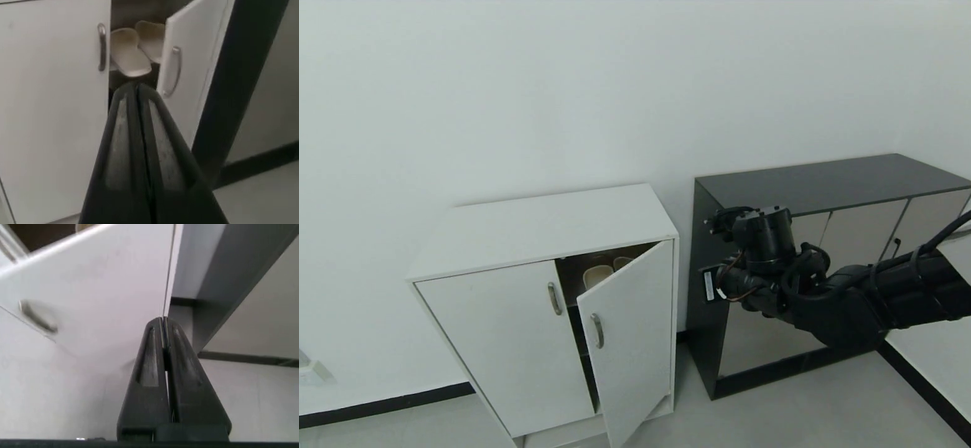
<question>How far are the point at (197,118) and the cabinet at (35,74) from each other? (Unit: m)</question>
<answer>0.430 meters</answer>
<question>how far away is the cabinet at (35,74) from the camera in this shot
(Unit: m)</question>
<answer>0.485 meters</answer>
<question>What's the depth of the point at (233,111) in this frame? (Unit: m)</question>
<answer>0.898 meters</answer>
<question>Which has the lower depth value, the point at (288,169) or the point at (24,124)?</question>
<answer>the point at (24,124)</answer>
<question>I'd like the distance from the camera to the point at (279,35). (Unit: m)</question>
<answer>0.718 meters</answer>
